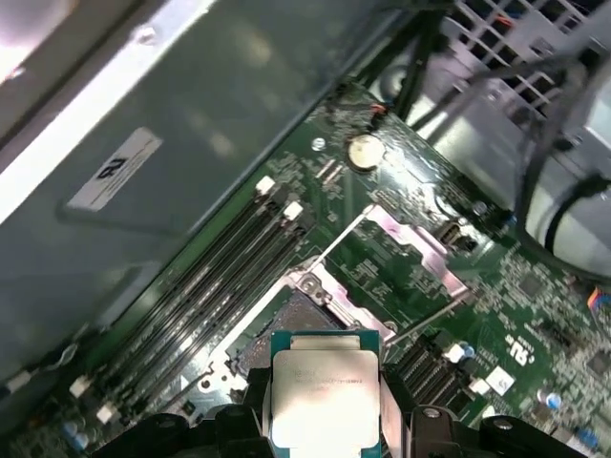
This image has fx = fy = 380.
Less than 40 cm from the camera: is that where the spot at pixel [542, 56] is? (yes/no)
yes

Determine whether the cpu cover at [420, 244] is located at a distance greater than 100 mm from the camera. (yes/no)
yes

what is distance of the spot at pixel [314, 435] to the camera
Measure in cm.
14.9 cm

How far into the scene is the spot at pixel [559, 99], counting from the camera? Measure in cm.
15.3 cm

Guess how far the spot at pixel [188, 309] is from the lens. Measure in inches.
8.6 in

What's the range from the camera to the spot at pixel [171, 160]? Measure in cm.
13.4 cm

